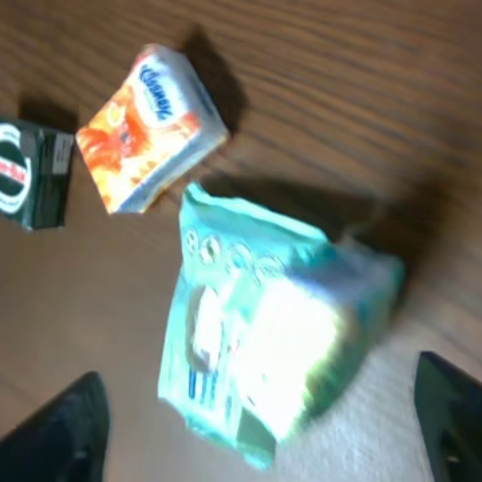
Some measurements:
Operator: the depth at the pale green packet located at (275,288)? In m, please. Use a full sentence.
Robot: In this image, the depth of the pale green packet located at (275,288) is roughly 0.134 m.
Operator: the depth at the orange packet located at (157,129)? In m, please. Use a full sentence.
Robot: In this image, the depth of the orange packet located at (157,129) is roughly 0.198 m.
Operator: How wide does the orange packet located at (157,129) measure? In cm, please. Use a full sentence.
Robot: The breadth of the orange packet located at (157,129) is about 5.1 cm.
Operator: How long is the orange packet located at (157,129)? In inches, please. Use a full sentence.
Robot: The longest visible dimension of the orange packet located at (157,129) is 3.0 in.
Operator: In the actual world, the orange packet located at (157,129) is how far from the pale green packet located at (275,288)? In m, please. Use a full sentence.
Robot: The straight-line distance between the orange packet located at (157,129) and the pale green packet located at (275,288) is 0.104 m.
